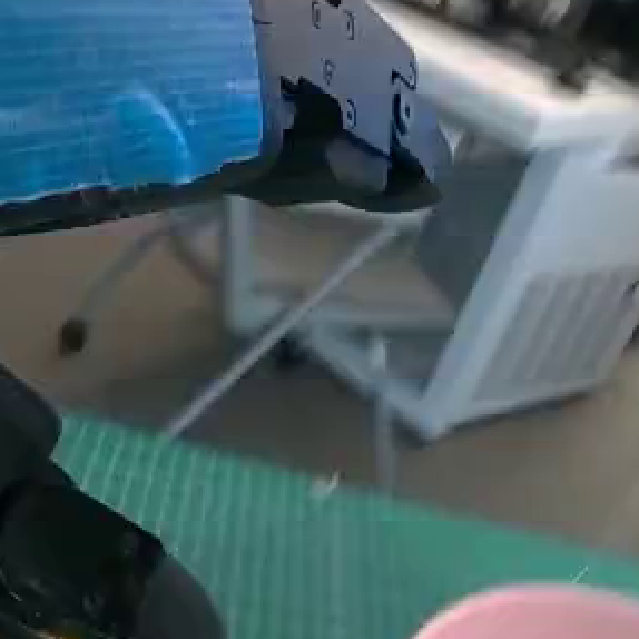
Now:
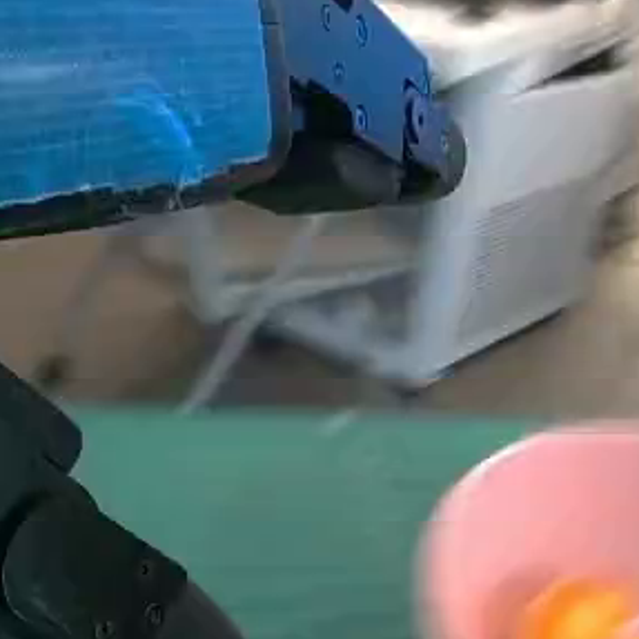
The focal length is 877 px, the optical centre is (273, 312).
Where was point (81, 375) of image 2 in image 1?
[93, 349]
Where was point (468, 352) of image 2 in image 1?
[481, 413]
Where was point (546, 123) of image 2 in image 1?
[611, 206]
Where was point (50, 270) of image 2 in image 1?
[92, 237]
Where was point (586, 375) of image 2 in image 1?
[593, 462]
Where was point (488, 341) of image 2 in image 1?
[504, 407]
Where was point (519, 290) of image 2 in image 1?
[546, 363]
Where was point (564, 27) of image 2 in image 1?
out of view
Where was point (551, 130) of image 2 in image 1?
[614, 214]
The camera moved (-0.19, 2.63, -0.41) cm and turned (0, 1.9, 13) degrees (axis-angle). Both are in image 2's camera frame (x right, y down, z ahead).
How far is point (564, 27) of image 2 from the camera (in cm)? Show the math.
In image 1: out of view, so can't triangulate
Depth: about 148.3 cm
